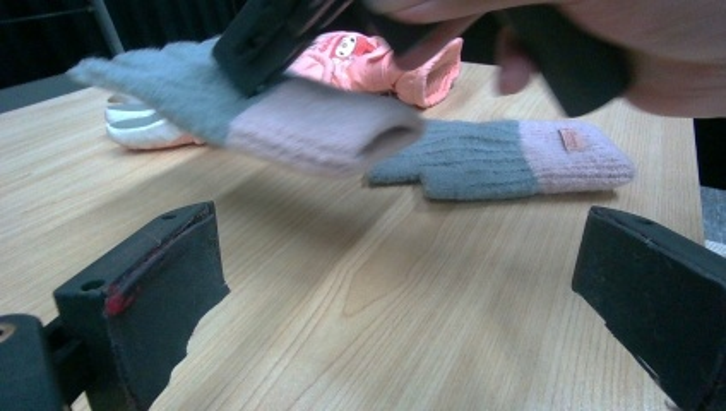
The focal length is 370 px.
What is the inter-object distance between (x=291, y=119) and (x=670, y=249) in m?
0.12

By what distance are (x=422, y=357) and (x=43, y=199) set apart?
0.27 metres

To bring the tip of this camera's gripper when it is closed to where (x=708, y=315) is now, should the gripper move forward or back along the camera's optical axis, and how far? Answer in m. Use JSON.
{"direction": "back", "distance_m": 0.052}

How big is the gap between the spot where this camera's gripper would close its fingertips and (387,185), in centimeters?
12.7

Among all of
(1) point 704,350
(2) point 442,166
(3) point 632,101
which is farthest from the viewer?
(2) point 442,166

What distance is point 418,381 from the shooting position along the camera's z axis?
134 mm

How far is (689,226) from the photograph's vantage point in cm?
19.1

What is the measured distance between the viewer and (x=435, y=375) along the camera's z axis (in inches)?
5.33

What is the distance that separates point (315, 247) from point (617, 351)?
0.450 feet

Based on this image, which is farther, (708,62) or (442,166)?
(442,166)

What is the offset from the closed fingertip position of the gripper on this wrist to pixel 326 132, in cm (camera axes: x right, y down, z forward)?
(-2.3, -3.5, 2.5)

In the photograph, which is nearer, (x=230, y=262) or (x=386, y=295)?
(x=386, y=295)

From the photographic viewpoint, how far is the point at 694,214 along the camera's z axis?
0.653 ft

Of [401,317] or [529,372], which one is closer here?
[529,372]

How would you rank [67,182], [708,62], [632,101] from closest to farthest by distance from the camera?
[708,62] → [632,101] → [67,182]

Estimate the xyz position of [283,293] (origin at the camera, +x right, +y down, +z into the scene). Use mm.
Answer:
(-37, 40, 171)

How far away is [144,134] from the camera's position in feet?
0.94

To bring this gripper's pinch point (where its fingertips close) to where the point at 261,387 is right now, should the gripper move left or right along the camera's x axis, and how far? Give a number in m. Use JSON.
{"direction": "left", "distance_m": 0.047}

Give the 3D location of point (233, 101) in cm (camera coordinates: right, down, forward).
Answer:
(-5.3, -4.3, 15.3)

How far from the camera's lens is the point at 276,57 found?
0.14m

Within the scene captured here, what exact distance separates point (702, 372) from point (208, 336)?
0.508 feet

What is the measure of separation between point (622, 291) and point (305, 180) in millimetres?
199

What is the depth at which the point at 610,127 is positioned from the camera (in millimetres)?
287

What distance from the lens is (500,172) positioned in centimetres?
22.6

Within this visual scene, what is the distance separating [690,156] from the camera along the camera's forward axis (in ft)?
0.81

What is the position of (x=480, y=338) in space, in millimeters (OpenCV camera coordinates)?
(46, 52, 147)

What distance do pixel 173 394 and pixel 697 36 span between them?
0.654 feet
